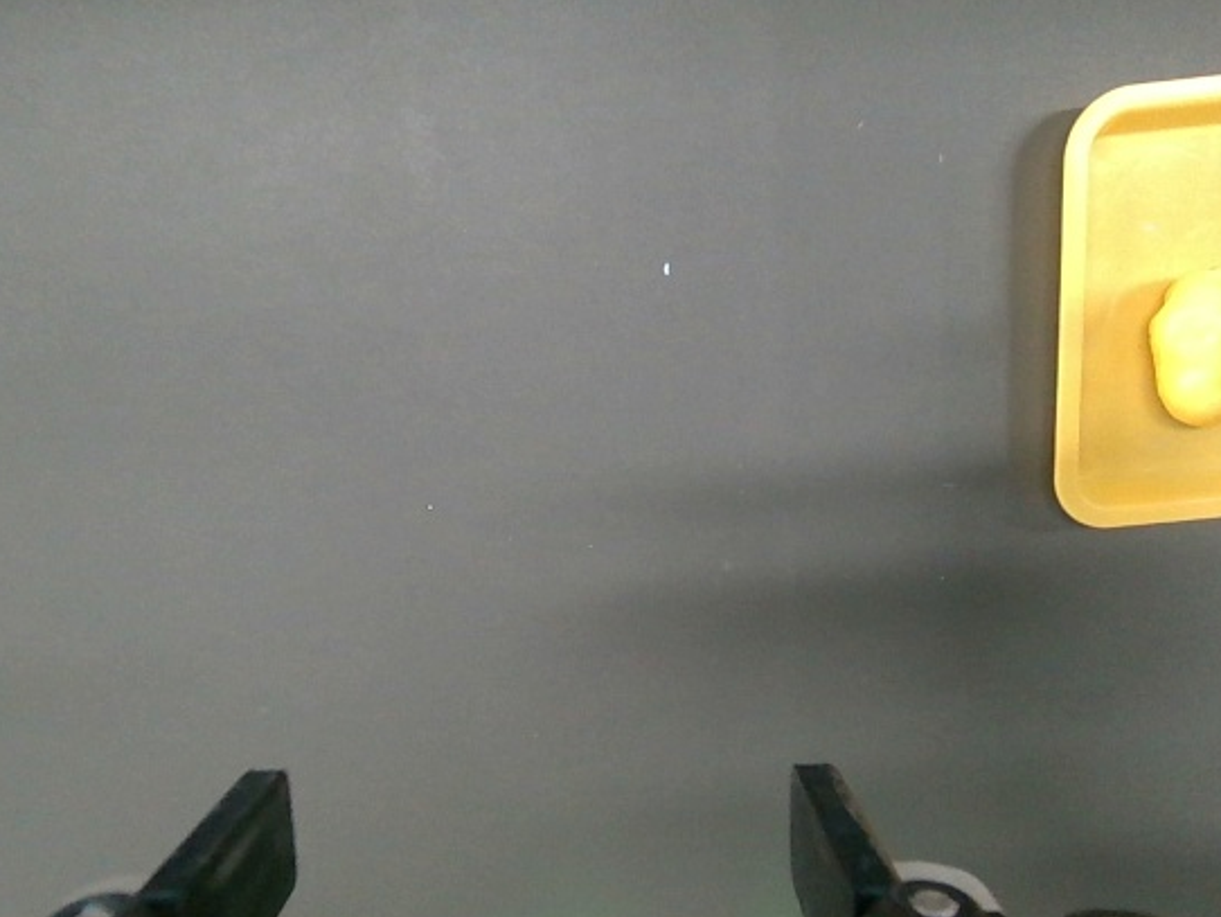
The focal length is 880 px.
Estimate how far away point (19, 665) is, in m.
0.624
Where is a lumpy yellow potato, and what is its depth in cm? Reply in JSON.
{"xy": [1215, 327], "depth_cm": 50.7}
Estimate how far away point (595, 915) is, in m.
0.678
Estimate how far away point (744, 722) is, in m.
0.632
